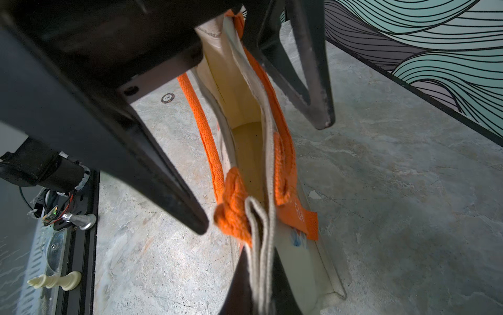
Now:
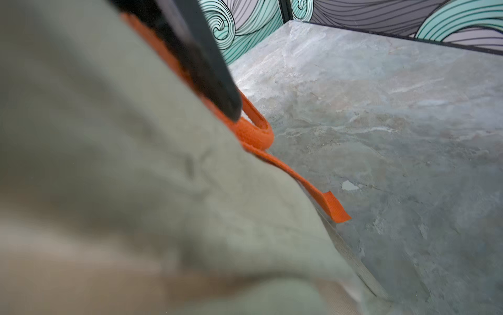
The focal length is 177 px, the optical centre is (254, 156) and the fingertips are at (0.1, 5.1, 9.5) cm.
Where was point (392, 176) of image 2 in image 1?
[347, 193]
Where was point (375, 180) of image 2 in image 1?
[334, 194]
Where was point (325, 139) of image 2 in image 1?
[303, 151]
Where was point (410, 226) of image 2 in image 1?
[351, 233]
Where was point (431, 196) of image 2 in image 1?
[370, 213]
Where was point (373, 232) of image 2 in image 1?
[325, 234]
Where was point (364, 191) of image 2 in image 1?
[324, 201]
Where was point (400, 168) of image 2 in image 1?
[354, 188]
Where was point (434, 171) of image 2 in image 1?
[376, 195]
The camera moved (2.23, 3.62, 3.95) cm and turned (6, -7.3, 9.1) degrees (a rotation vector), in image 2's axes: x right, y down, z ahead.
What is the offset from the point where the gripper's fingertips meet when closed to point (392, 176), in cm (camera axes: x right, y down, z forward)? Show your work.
In image 1: (347, 193)
Lens distortion: small, but non-square pixels can throw off triangulation
Estimated depth: about 24.1 cm
Right of the camera: about 18.9 cm
Down from the camera: about 2.6 cm
Offset = (right, down, depth) - fingertips = (18.9, 2.6, 24.1) - (0.1, 5.1, 9.5) = (18.8, -2.5, 14.6) cm
If I closed now, would that point be between the fingertips? no
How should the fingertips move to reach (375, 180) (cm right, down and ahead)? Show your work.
In image 1: (334, 194)
Lens distortion: small, but non-square pixels can throw off triangulation
Estimated depth: about 24.6 cm
Right of the camera: about 16.9 cm
Down from the camera: about 3.2 cm
Offset = (right, down, depth) - fingertips = (16.9, 3.2, 24.6) - (0.1, 5.1, 9.5) = (16.8, -1.9, 15.1) cm
If I closed now, would that point be between the fingertips? no
